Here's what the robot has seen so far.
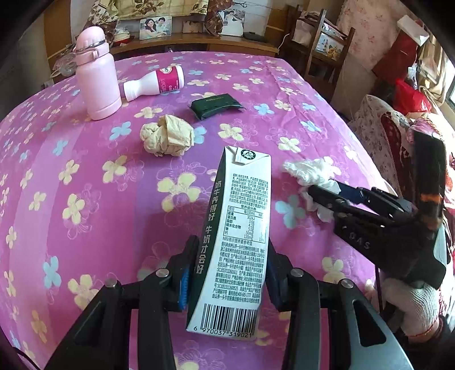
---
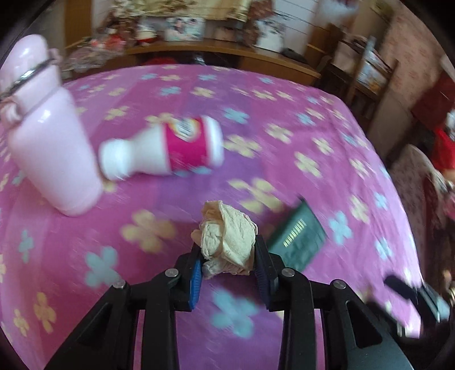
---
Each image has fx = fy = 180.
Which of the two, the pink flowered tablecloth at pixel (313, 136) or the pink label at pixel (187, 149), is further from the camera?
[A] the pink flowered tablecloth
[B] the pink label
[A] the pink flowered tablecloth
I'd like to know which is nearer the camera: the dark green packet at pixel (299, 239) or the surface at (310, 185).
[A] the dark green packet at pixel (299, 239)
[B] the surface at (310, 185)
[A] the dark green packet at pixel (299, 239)
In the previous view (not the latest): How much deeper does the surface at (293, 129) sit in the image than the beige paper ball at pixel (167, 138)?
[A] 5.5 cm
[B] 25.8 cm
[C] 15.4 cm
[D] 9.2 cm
[D] 9.2 cm
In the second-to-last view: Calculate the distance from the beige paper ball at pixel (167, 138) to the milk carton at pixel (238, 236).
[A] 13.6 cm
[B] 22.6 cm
[A] 13.6 cm
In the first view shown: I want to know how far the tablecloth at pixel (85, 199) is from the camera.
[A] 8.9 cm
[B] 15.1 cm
[B] 15.1 cm
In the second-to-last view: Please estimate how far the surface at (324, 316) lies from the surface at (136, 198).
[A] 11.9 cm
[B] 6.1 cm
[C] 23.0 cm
[C] 23.0 cm
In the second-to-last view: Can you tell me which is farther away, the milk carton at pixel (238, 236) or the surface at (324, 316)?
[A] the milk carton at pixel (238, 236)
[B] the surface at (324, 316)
[B] the surface at (324, 316)
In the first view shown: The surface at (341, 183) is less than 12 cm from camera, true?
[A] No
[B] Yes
[A] No
